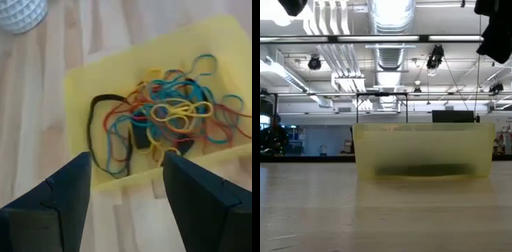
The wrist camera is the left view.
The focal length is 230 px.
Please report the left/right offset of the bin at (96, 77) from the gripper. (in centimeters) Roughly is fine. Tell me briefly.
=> Roughly 4 cm to the left.
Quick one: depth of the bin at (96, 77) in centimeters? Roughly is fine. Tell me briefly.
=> Roughly 41 cm from the viewpoint.
